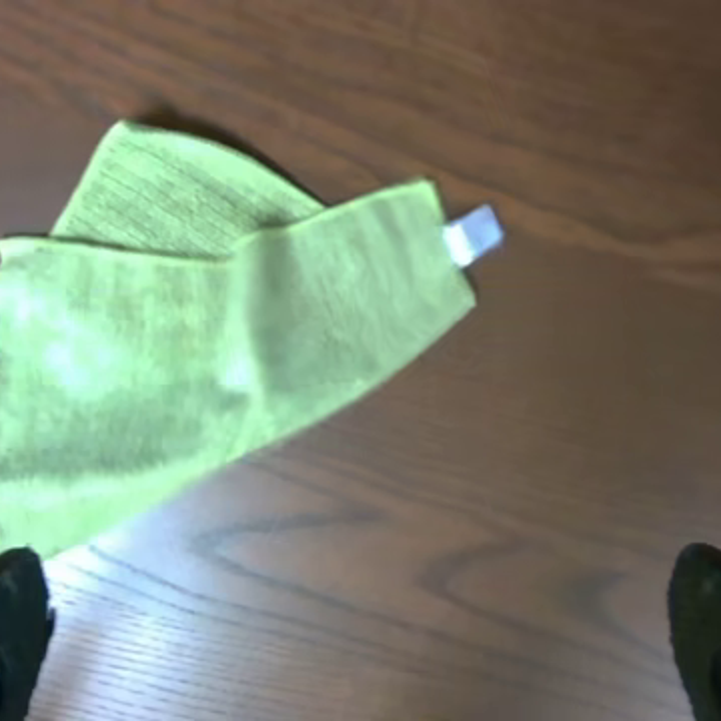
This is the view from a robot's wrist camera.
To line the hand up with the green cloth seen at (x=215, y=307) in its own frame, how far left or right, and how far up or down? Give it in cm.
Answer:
You'd move 7.7cm left and 5.5cm down.
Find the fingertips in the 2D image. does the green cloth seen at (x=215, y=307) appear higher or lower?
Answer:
In the 2D image, the green cloth seen at (x=215, y=307) appears higher than the fingertips.
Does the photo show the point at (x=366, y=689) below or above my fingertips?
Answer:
The point at (x=366, y=689) appears below the fingertips in the photo.
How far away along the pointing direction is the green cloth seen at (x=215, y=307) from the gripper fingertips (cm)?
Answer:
27.3cm ahead.
